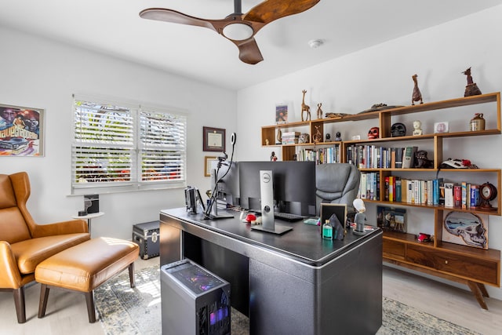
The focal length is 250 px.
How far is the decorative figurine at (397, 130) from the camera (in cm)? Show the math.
Endpoints: (390, 129), (406, 129)
Physical span: about 17.0 cm
Span in the image = 406 - 390 = 16 px
Depth = focal length * physical span / span in the image = 250 * 17.0 / 16 = 265.6 cm
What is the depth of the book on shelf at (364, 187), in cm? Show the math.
Endpoints: (364, 173), (362, 198)
Physical span: about 29.0 cm
Span in the image = sqrt((364 - 362)^2 + (198 - 173)^2) = 25 px
Depth = focal length * physical span / span in the image = 250 * 29.0 / 25 = 290.0 cm
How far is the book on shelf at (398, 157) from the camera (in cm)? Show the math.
Endpoints: (399, 147), (399, 168)
Physical span: about 22.0 cm
Span in the image = 168 - 147 = 21 px
Depth = focal length * physical span / span in the image = 250 * 22.0 / 21 = 261.9 cm
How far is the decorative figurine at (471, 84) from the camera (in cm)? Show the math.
Endpoints: (469, 67), (474, 95)
Physical span: about 25.8 cm
Span in the image = sqrt((474 - 469)^2 + (95 - 67)^2) = 28 px
Depth = focal length * physical span / span in the image = 250 * 25.8 / 28 = 230.4 cm
